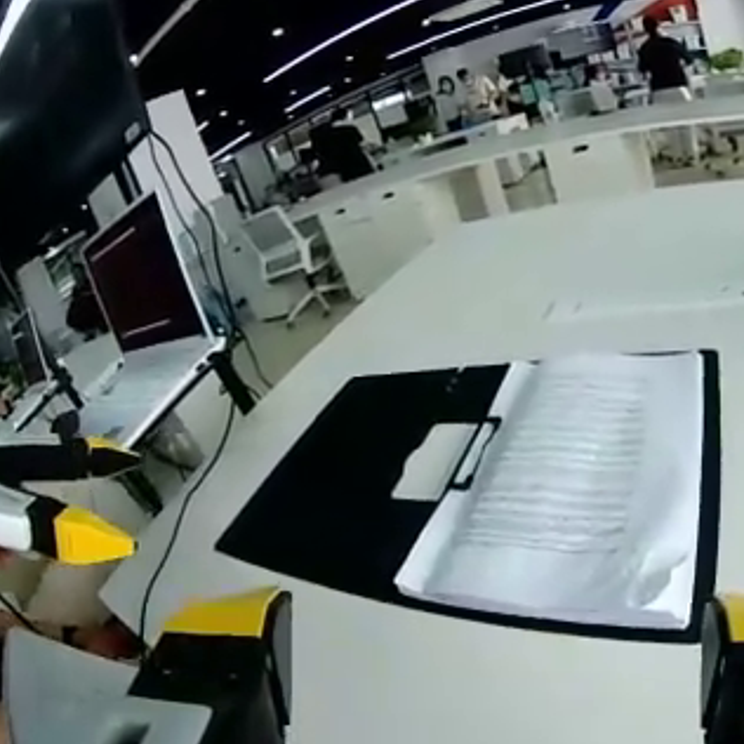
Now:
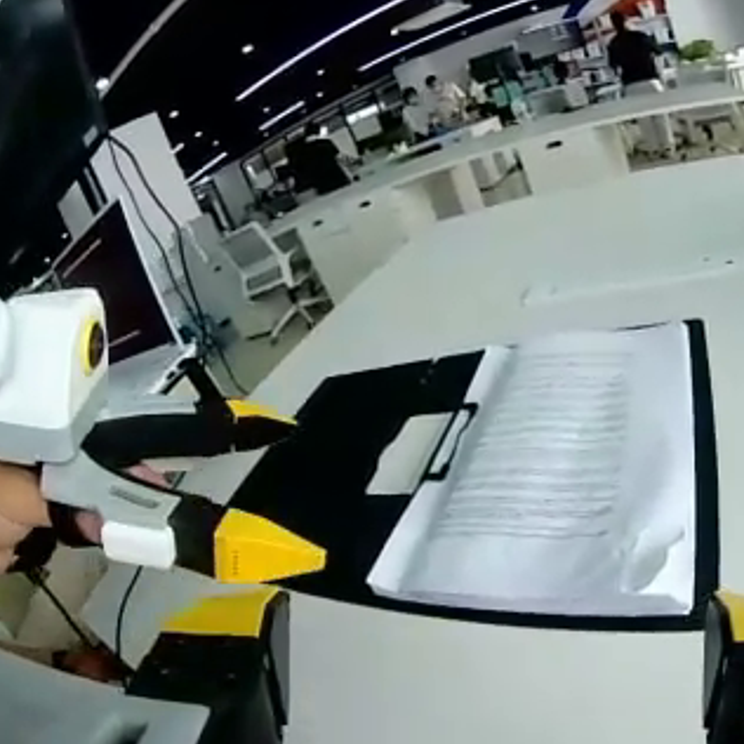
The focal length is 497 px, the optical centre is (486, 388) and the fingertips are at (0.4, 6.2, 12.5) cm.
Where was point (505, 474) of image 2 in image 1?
[525, 489]
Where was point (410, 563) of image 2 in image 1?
[435, 568]
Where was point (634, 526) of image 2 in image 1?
[642, 545]
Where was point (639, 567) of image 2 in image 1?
[645, 584]
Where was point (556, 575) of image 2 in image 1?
[570, 587]
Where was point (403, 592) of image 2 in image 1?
[428, 593]
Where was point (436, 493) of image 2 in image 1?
[461, 502]
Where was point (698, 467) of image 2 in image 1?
[703, 491]
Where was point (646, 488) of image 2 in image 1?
[655, 511]
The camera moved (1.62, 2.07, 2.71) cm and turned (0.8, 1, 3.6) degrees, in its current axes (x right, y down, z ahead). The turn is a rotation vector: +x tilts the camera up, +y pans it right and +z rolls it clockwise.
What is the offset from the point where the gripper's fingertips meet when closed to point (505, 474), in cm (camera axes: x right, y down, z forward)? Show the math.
In image 1: (525, 489)
Lens distortion: small
With the camera's turn undone = (525, 489) rotated by (-0.8, -1, -3.6) degrees = (523, 494)
Shift in y = 494 - 474 = 20 px
Pixels from centre = 494 - 388 = 106 px
Depth = (focal length * move down - pixels from centre * move ahead) / shift = (497 * 2.07 - 106 * 2.71) / 20 = (1028.79 - 287.26) / 20 = 741.53 / 20 = 37.1 cm
Right of the camera = (x - centre x) * depth / focal length = (505 - 486) * 37.1 / 497 = 1.4 cm
Down from the camera = (y - centre y) * depth / focal length = (474 - 388) * 37.1 / 497 = 6.4 cm
From the fingertips = (right, down, depth) - fingertips = (1.4, 6.4, 37.1) - (0.4, 6.2, 12.5) = (1.0, 0.2, 24.6) cm
Between the fingers? no
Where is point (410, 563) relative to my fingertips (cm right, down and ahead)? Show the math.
In image 1: (435, 568)
Lens distortion: small
With the camera's turn undone = (435, 568) rotated by (-0.8, -1, -3.6) degrees = (438, 579)
Shift in x = 438 - 410 = 28 px
Pixels from centre = 438 - 486 = -48 px
Depth = (focal length * move right - pixels from centre * move ahead) / shift = (497 * 1.62 - (-48) * 2.71) / 28 = (805.14 - (-130.08)) / 28 = 935.22 / 28 = 33.4 cm
Right of the camera ~ -5.4 cm
Down from the camera ~ 12.5 cm
From the fingertips = (right, down, depth) - fingertips = (-5.4, 12.5, 33.4) - (0.4, 6.2, 12.5) = (-5.8, 6.3, 20.9) cm
Between the fingers? no
